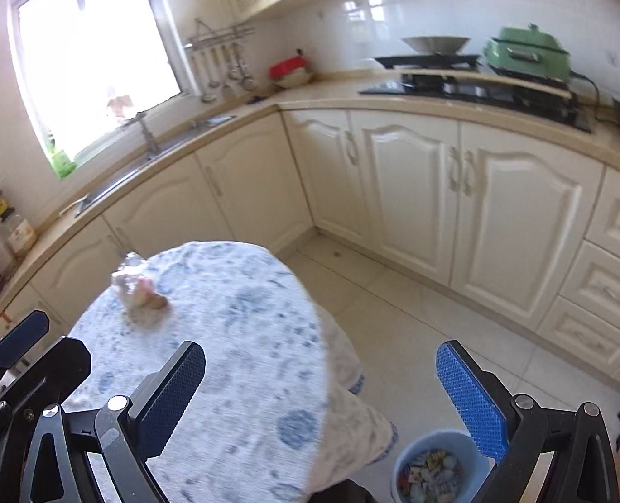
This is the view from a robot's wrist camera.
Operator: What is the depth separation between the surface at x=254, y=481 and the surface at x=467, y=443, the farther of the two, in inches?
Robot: 12.1 inches
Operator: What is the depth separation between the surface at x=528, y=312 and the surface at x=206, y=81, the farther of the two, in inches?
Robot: 22.6 inches
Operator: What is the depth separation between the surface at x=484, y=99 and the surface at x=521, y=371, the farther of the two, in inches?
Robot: 5.7 inches
